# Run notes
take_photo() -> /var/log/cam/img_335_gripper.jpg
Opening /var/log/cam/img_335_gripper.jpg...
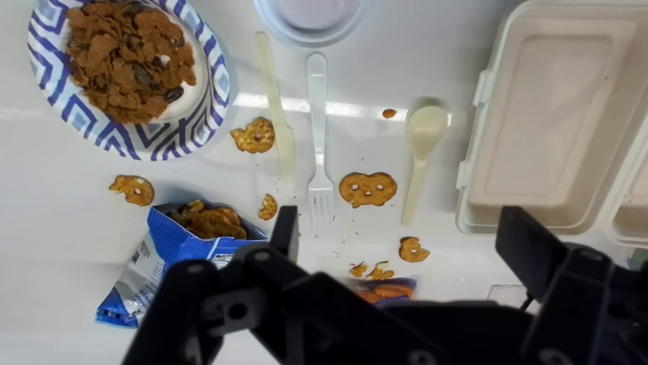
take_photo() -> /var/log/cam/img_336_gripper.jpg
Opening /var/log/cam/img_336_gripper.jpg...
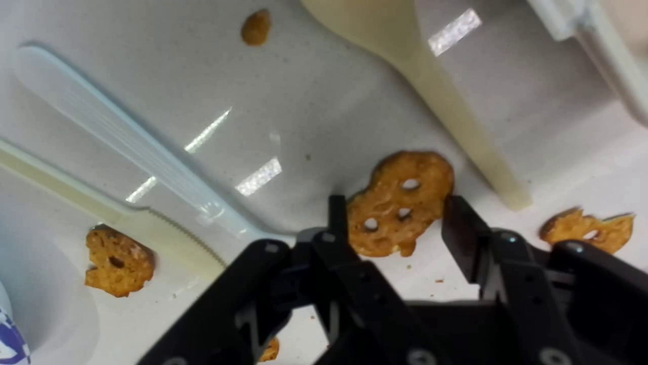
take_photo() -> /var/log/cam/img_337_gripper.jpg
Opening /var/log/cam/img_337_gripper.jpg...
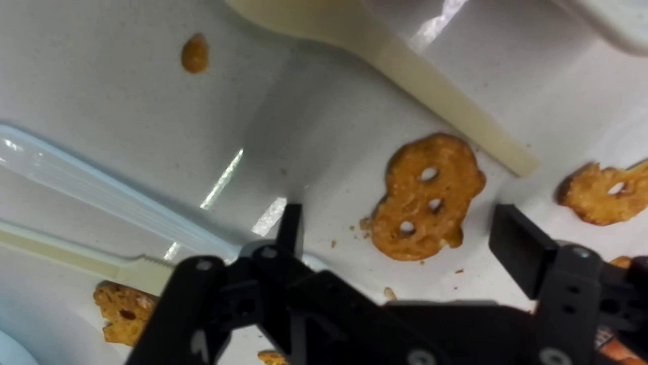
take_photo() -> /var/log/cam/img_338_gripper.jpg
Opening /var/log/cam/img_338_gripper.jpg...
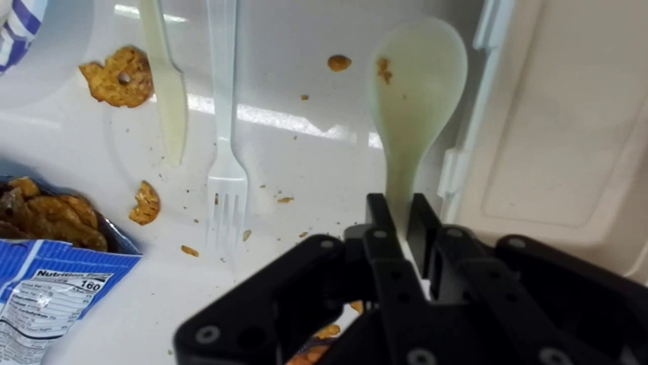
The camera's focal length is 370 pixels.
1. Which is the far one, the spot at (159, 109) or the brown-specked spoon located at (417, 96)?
The spot at (159, 109).
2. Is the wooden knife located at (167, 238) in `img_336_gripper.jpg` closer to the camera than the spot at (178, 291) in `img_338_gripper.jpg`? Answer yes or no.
Yes.
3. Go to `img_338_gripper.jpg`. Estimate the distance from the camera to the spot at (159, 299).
29.6 cm.
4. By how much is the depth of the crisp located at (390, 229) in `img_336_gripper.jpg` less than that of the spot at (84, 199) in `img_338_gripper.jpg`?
8.7 cm.
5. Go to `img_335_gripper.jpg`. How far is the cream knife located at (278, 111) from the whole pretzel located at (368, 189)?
12.6 cm.
